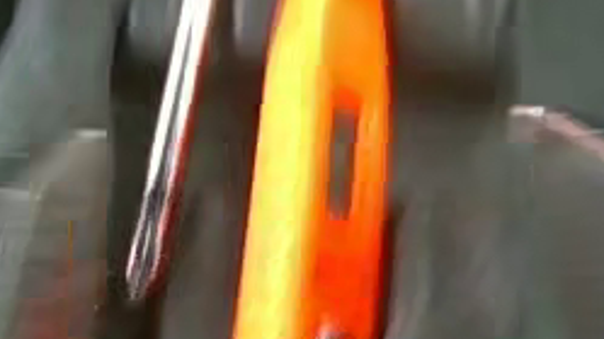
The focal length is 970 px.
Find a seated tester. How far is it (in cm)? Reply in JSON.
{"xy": [309, 180], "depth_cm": 11.9}
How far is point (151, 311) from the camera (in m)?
0.123
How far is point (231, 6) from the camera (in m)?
0.144
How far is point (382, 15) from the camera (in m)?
0.137
